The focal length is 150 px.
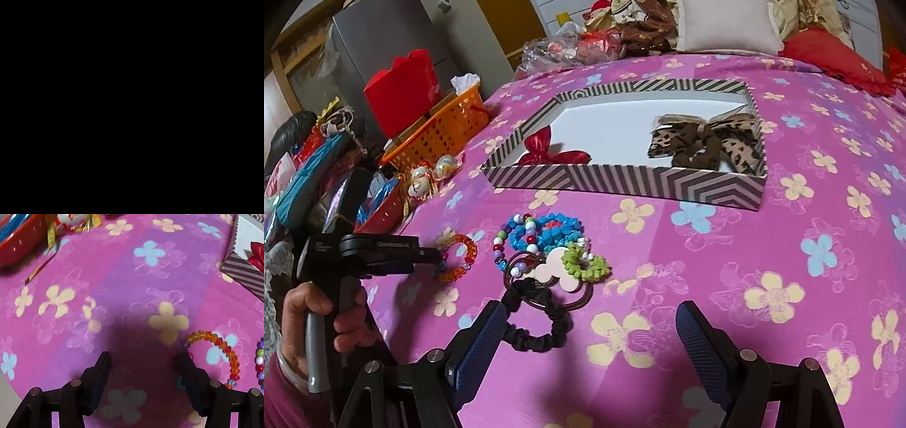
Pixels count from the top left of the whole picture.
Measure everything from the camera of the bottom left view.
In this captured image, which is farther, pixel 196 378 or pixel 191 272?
pixel 191 272

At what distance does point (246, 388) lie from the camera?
4.31 inches

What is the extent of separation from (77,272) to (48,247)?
63 mm

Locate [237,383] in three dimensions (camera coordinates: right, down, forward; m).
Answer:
(0.109, 0.067, 0.113)

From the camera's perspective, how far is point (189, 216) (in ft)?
0.62

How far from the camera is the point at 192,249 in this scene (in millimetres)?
165

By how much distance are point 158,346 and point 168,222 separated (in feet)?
0.62

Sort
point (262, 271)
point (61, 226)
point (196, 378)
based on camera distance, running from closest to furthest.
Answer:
point (196, 378)
point (262, 271)
point (61, 226)

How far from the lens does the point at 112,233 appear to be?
0.594 feet

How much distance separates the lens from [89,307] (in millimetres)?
147

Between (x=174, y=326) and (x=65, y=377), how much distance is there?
0.12 m

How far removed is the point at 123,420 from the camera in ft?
0.37

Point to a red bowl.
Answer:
[8,246]

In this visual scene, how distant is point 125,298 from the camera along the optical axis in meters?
0.15

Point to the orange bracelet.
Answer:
(217, 342)

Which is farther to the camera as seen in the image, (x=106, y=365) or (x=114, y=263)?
(x=114, y=263)

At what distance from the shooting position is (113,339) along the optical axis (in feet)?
0.45

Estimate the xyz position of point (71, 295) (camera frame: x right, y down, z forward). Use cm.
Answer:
(-6.8, -2.8, 15.3)

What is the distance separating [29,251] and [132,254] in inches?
6.78
